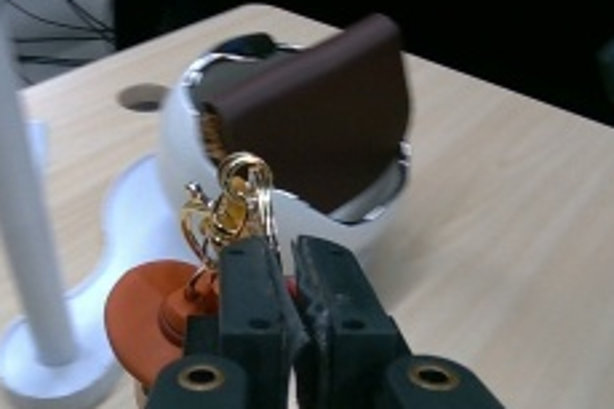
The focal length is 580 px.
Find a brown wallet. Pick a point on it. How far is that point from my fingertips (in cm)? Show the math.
Where the fingertips would meet: at (284, 282), depth ≈ 11.4 cm
Brown wallet: at (311, 110), depth ≈ 26.5 cm
Ahead = object depth - fingertip depth = 26.5 - 11.4 = 15.1 cm
Right of the fingertips ≈ 2.5 cm
Down from the fingertips ≈ -6.8 cm
Straight-line distance = sqrt(ahead^2 + right^2 + down^2) = sqrt(15.1^2 + 2.5^2 + (-6.8)^2) = 16.7 cm
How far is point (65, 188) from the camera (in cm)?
39.6
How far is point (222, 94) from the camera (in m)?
0.25
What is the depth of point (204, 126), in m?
0.26
